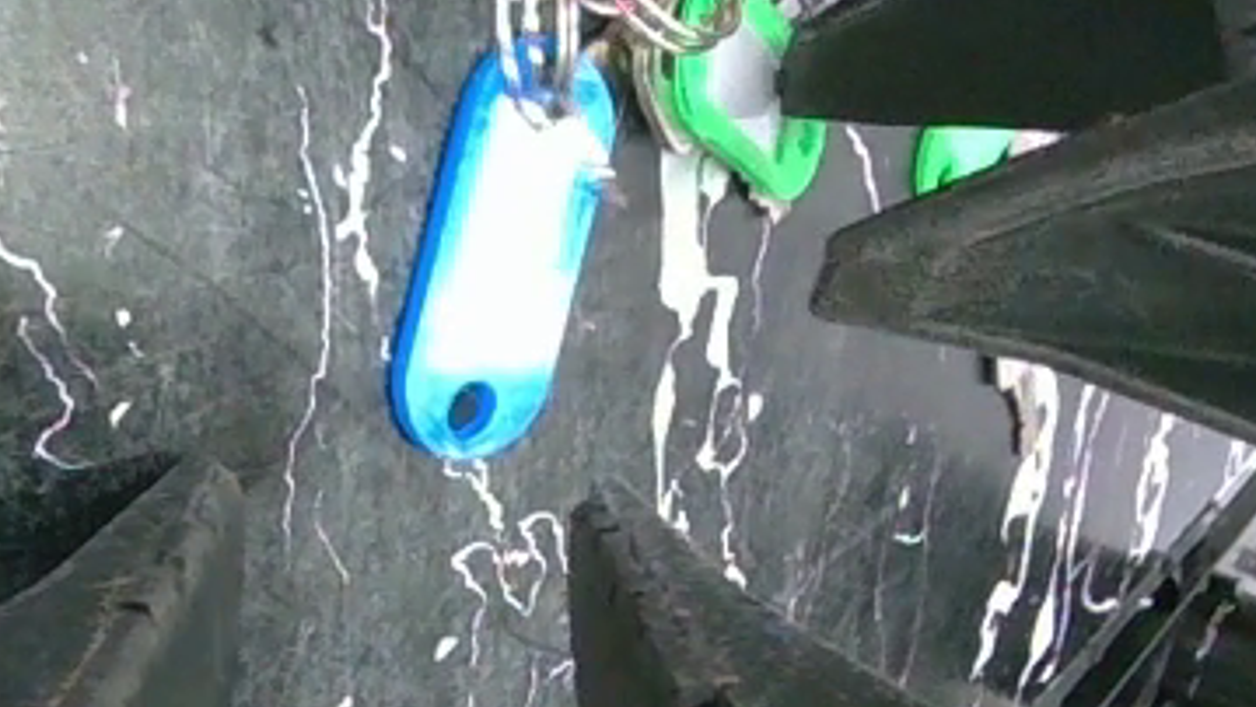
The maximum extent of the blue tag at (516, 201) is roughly 3.9 centimeters.
